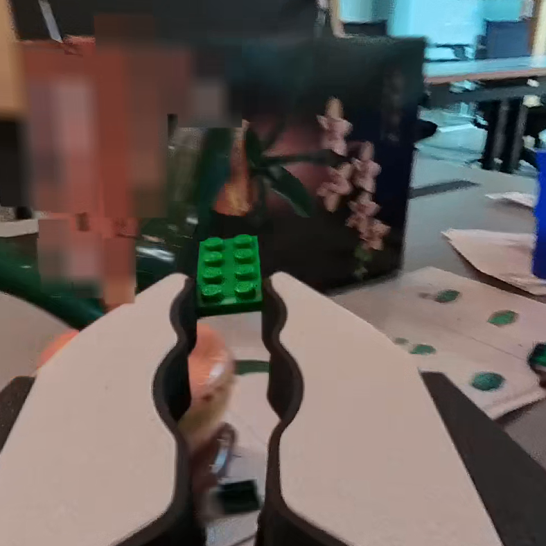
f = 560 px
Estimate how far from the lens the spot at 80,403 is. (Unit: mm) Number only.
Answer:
85
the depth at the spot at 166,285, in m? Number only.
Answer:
0.119
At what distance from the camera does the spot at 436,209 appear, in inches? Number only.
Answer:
28.3
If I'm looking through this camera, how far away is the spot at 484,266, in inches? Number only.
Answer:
20.5
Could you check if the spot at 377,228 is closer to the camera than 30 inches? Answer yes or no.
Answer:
Yes
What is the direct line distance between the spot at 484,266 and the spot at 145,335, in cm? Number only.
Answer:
47.0
